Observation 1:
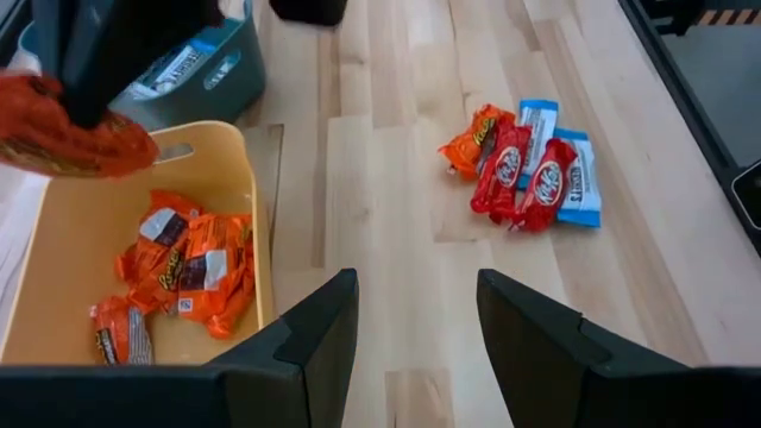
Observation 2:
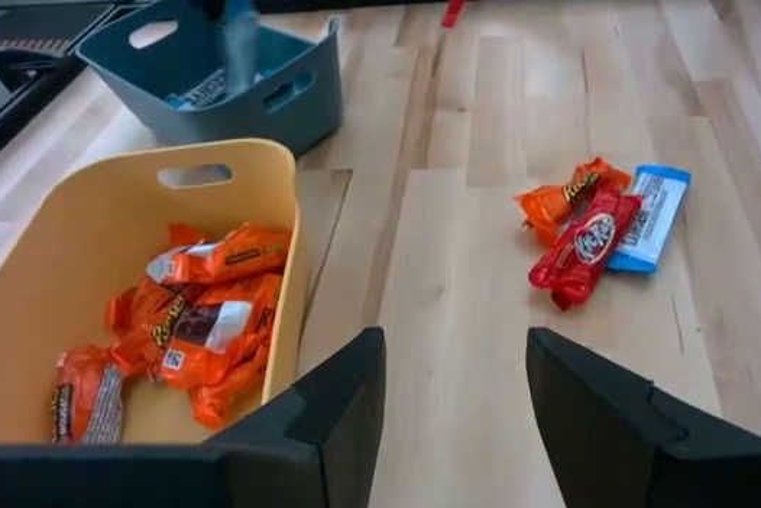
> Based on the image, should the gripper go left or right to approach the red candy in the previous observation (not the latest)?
right
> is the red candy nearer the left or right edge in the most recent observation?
right
